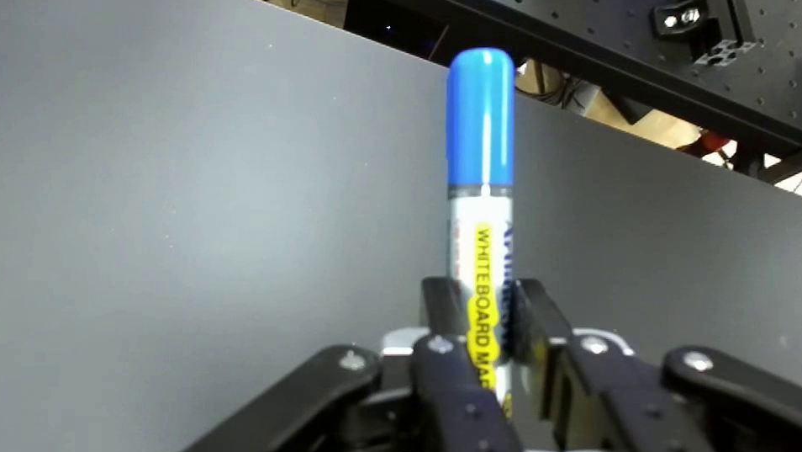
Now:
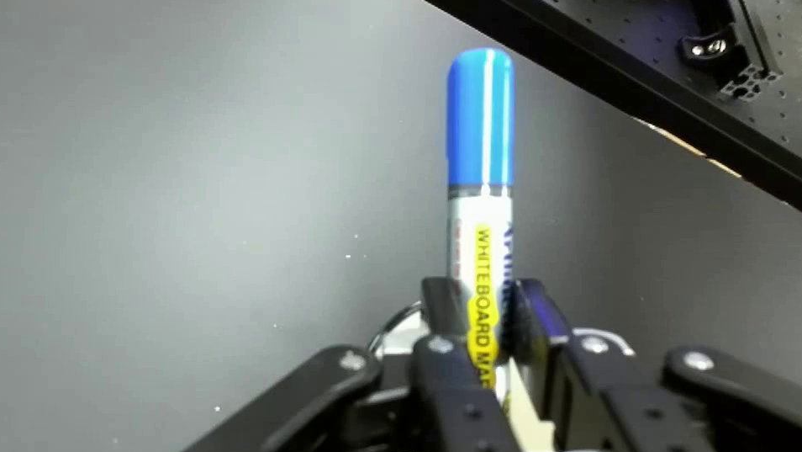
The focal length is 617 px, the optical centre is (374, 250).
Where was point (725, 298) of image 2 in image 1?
[693, 305]
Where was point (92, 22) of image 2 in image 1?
[77, 186]
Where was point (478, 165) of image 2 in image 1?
moved
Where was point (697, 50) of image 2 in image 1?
[670, 22]
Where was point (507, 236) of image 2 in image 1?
moved
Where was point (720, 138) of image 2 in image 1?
[697, 108]
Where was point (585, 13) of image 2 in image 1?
[551, 6]
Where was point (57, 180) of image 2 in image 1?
[92, 366]
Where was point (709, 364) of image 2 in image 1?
on the gripper
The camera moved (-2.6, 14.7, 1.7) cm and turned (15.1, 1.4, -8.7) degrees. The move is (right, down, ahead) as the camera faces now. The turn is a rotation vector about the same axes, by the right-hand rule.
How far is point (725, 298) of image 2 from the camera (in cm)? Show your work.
In image 1: (693, 305)
Lens distortion: small
Without the rotation = (693, 305) rotated by (-15.1, -1.4, 8.7) degrees = (671, 526)
Shift in y = 526 − 298 = 228 px
Pixels from centre = 526 − 250 = 276 px
Depth = (focal length × move down − pixels from centre × move ahead) / shift = (617 × 14.7 − 276 × 1.7) / 228 = (9069.9 − 469.2) / 228 = 8600.7 / 228 = 37.7 cm
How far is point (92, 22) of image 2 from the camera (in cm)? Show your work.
In image 1: (77, 186)
Lens distortion: small
Without the rotation = (77, 186) rotated by (-15.1, -1.4, 8.7) degrees = (60, 303)
Shift in y = 303 − 22 = 281 px
Pixels from centre = 303 − 250 = 53 px
Depth = (focal length × move down − pixels from centre × move ahead) / shift = (617 × 14.7 − 53 × 1.7) / 281 = (9069.9 − 90.1) / 281 = 8979.8 / 281 = 32.0 cm
